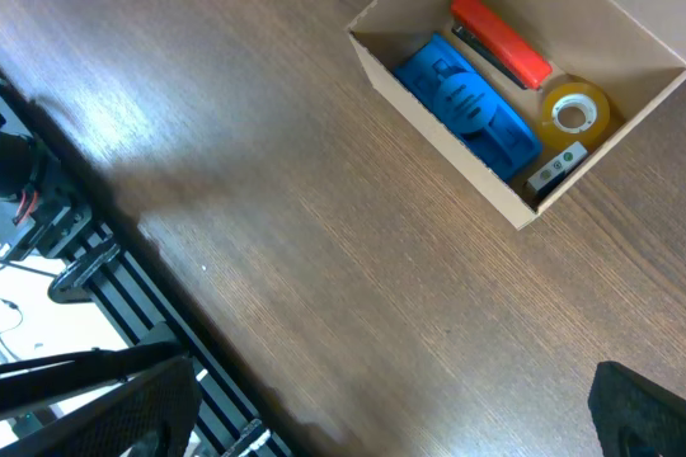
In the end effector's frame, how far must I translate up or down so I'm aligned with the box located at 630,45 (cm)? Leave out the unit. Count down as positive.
-6.8
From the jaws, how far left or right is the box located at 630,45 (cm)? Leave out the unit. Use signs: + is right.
16.1
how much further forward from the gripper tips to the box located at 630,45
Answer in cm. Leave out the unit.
24.0
